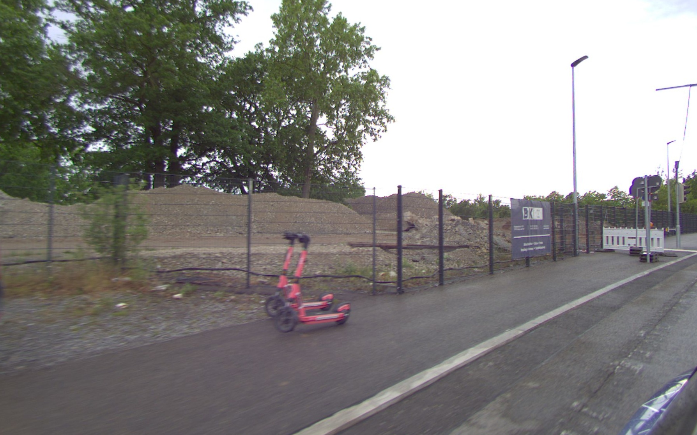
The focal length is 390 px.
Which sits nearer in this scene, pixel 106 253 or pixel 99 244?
pixel 106 253

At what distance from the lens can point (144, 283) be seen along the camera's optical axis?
696 cm

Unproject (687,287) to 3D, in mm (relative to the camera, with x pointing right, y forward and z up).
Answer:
(7329, 8472, -1459)

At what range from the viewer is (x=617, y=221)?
66.6ft

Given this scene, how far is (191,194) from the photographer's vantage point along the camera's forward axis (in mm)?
23386

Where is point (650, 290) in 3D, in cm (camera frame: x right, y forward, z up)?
(624, 811, -145)

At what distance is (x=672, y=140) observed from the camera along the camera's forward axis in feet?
114

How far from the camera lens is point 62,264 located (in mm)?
6572

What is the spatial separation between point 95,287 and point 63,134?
3358cm

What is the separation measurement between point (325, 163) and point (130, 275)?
30608 millimetres

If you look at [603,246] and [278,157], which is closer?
[603,246]

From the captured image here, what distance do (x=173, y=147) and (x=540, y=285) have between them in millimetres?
30518

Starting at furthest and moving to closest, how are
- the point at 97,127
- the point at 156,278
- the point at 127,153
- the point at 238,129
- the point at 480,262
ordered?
1. the point at 97,127
2. the point at 238,129
3. the point at 127,153
4. the point at 480,262
5. the point at 156,278

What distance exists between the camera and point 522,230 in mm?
11791

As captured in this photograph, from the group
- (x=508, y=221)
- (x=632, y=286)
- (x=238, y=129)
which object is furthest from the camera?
(x=238, y=129)

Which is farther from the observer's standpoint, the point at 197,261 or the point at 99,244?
the point at 197,261

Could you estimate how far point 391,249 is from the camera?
12.4 meters

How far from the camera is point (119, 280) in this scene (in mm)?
6875

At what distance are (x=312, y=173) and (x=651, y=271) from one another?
34304mm

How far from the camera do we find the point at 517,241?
11.5 m

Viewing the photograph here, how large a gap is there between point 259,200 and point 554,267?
18879mm

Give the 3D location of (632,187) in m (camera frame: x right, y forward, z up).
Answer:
(11.81, 16.23, 1.22)

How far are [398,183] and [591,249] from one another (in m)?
14.2
